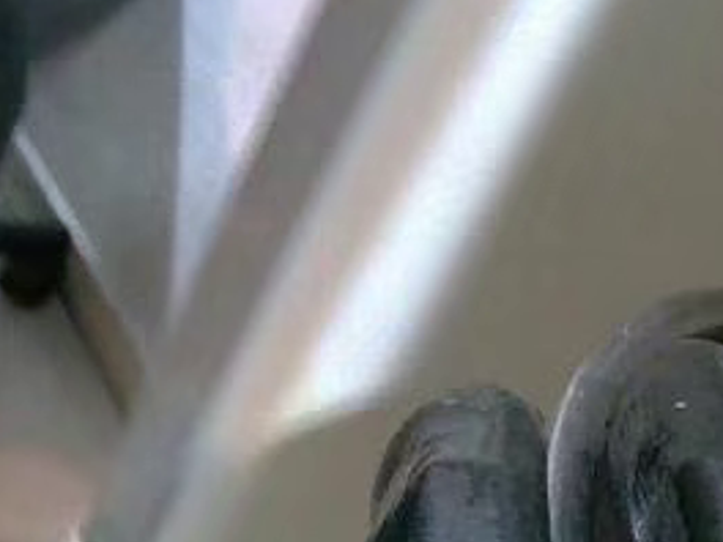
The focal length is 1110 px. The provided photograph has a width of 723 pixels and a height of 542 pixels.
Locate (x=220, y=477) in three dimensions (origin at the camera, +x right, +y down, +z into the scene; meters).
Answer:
(-0.025, 0.037, 0.203)

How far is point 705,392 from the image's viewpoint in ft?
0.264

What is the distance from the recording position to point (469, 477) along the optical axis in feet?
0.240

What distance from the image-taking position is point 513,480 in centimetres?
7.4

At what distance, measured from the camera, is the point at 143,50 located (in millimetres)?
1009

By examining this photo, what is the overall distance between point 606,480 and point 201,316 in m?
0.119

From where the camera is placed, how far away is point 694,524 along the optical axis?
66mm

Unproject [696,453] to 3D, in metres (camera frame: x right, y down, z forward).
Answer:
(0.022, 0.012, 0.071)

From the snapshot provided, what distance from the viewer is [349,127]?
0.163 metres

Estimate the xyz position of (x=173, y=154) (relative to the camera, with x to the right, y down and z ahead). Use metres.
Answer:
(-0.157, -0.098, 0.987)

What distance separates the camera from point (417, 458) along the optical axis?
0.255 ft

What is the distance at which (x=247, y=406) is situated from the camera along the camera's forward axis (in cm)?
19.3

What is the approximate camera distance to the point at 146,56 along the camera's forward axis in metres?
1.007
